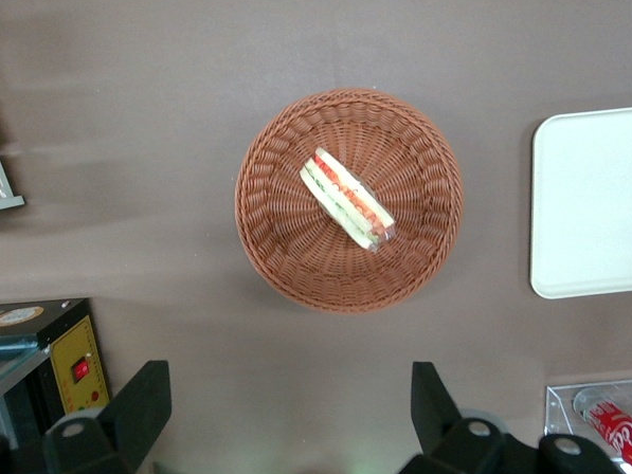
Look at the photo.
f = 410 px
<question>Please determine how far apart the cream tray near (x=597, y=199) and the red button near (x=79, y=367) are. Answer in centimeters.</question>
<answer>About 77.3 centimeters apart.</answer>
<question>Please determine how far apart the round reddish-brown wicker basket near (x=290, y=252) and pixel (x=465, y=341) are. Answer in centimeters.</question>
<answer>About 30.5 centimeters apart.</answer>
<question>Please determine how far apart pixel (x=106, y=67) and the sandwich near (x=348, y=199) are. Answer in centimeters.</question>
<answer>About 36.8 centimeters apart.</answer>
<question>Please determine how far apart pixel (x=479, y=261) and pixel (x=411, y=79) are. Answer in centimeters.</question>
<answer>About 27.8 centimeters apart.</answer>
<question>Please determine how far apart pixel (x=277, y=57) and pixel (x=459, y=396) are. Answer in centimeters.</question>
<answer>About 58.0 centimeters apart.</answer>
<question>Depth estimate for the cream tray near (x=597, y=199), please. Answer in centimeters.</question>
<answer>Estimated at 57.5 centimeters.</answer>
